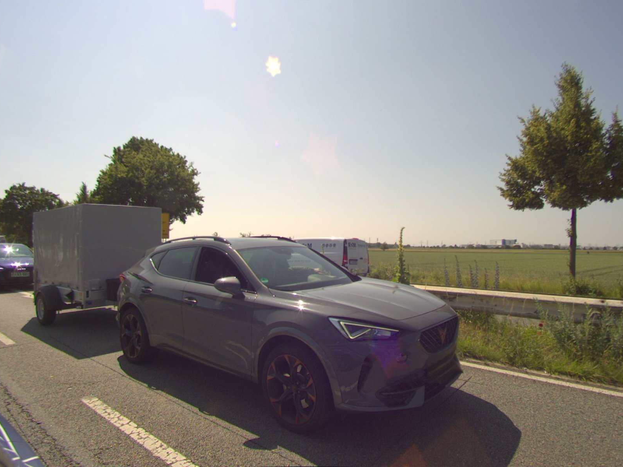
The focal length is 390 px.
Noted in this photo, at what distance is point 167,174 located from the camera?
36304 millimetres

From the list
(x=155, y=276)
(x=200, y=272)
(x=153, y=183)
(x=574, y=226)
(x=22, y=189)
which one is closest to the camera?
(x=200, y=272)

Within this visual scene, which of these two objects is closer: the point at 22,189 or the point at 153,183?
the point at 153,183

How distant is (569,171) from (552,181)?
999 mm

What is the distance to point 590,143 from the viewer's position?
626 inches

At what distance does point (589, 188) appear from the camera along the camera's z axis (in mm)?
17317

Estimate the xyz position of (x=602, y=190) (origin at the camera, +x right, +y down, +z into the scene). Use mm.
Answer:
(12049, -1735, 16262)

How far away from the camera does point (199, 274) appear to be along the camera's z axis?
13.4ft

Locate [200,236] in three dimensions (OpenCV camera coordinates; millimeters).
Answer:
(-1198, 27, 4169)

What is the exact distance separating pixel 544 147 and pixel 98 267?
56.0 feet

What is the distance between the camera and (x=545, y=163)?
16.8 m

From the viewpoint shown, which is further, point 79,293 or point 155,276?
point 79,293

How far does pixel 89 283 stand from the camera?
20.5ft

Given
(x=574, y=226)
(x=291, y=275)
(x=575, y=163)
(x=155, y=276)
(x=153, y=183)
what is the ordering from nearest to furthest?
1. (x=155, y=276)
2. (x=291, y=275)
3. (x=575, y=163)
4. (x=574, y=226)
5. (x=153, y=183)

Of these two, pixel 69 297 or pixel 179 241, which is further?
pixel 69 297

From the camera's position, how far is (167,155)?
4042cm

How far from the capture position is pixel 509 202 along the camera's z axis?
1864 centimetres

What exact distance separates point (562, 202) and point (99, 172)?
3719cm

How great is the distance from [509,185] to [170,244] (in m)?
18.2

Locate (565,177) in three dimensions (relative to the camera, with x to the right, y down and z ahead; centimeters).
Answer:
(1065, -228, 1643)

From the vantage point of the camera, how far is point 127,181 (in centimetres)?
3447

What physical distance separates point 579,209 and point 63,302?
1834 cm

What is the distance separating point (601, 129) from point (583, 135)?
0.77m
